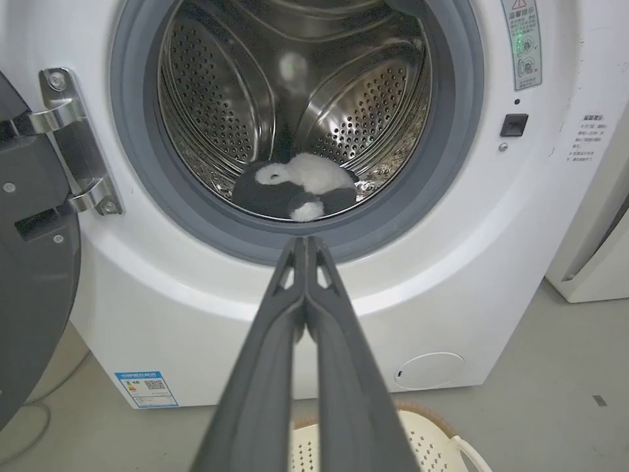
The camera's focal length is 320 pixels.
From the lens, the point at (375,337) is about 18 inches away.
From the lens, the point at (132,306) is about 16 inches away.
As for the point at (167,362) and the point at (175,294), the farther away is the point at (167,362).
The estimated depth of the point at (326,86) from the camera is 24 inches.
